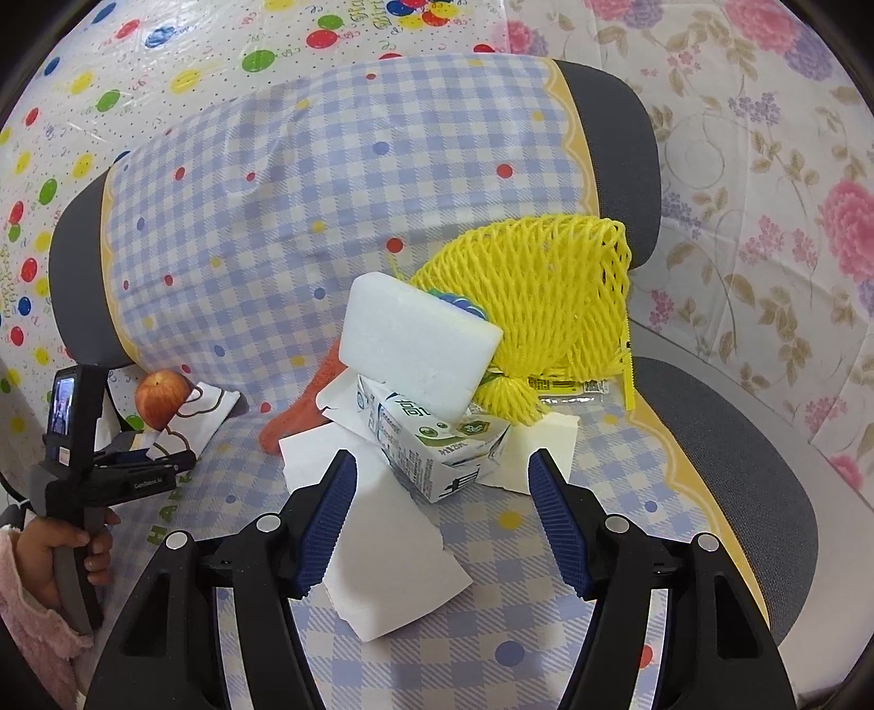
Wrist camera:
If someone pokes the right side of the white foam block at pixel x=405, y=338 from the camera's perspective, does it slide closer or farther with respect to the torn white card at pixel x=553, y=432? farther
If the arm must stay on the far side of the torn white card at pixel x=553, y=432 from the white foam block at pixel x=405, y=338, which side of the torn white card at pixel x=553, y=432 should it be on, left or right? right
